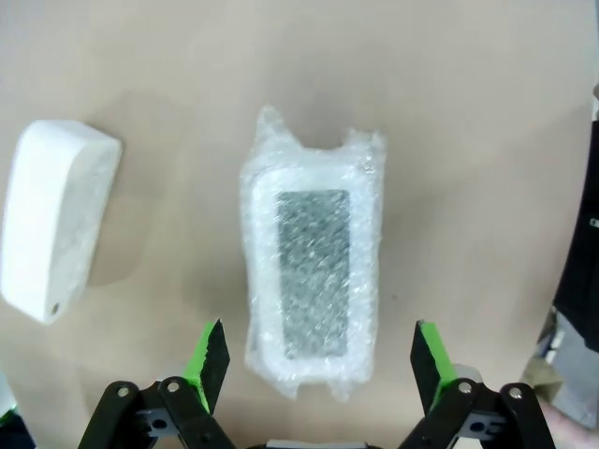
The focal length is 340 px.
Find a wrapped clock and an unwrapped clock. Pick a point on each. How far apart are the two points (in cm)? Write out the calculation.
Wrapped clock: at (311, 291), depth ≈ 19.7 cm
Unwrapped clock: at (51, 220), depth ≈ 16.3 cm
Gap across the image ≈ 15.9 cm
Depth gap = 19.7 - 16.3 = 3.4 cm
Distance = sqrt(gap across the image^2 + depth gap^2) = sqrt(15.9^2 + 3.4^2) = 16.3 cm
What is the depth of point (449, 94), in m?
0.219
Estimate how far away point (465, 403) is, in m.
0.081
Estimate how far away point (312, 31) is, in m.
0.207
